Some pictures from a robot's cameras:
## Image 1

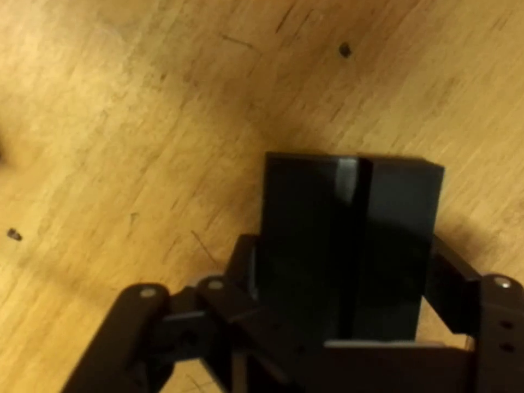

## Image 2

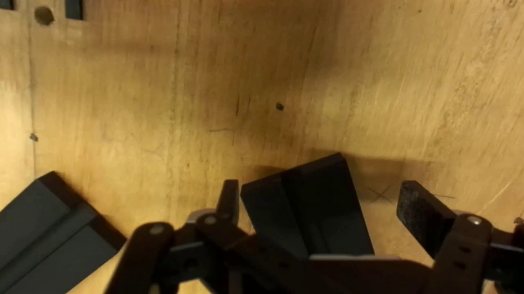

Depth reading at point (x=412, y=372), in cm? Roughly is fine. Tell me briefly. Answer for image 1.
From the lens, point (x=412, y=372) is about 9 centimetres away.
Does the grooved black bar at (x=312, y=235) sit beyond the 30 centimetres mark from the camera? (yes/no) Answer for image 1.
No.
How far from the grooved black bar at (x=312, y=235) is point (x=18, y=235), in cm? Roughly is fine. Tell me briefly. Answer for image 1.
The distance from point (x=18, y=235) to the grooved black bar at (x=312, y=235) is 11 centimetres.
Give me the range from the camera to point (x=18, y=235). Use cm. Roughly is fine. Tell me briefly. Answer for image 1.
From the lens, point (x=18, y=235) is about 16 centimetres away.
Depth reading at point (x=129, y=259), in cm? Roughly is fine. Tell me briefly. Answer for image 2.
The estimated depth of point (x=129, y=259) from the camera is 9 centimetres.
